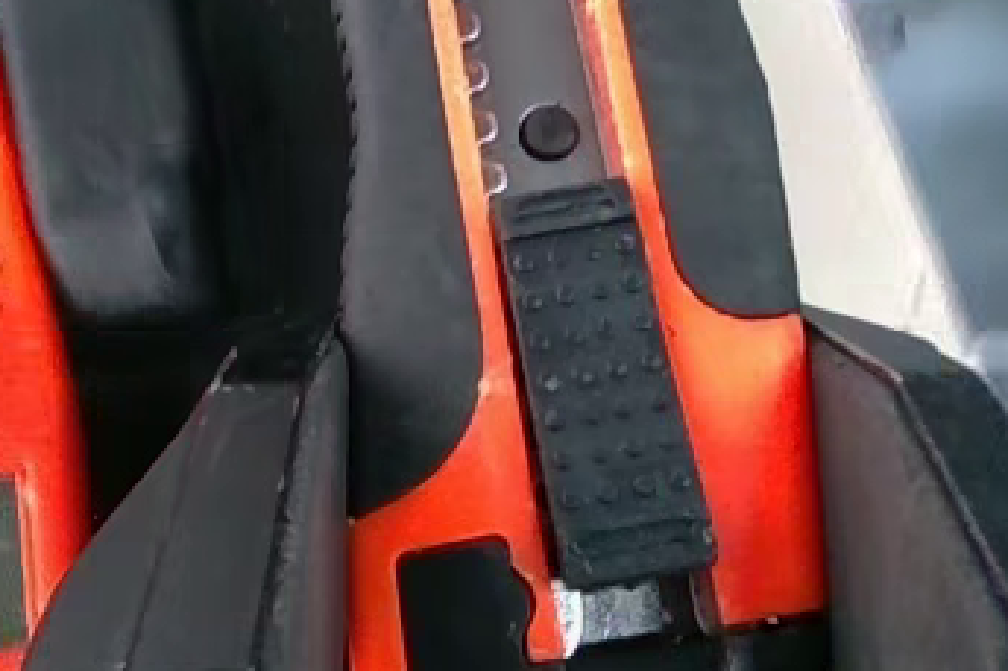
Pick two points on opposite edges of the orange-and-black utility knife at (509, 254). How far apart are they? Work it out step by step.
Real span ≈ 3.9 cm
Edges: (345, 263), (787, 241)
Span in pixels = √((787 - 345)² + (263 - 241)²) = 443 px
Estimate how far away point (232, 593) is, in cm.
6.6
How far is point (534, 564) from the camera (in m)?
0.092
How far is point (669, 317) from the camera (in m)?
0.097
